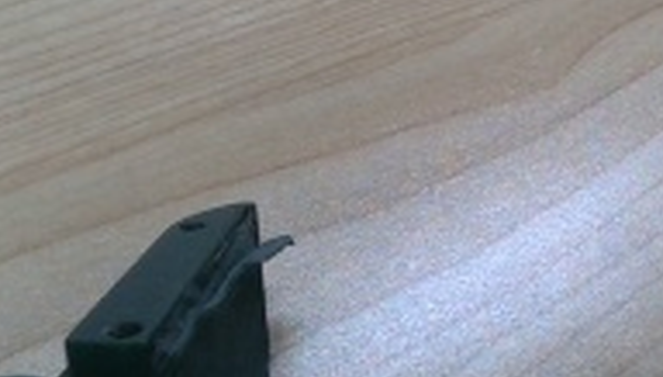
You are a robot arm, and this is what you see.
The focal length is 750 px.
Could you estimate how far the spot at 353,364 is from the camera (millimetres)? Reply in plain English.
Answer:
Somewhere near 106 mm.
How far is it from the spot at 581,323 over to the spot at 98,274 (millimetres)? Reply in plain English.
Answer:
Close to 72 mm.
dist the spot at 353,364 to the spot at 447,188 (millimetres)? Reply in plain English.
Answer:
Best guess: 34 mm.
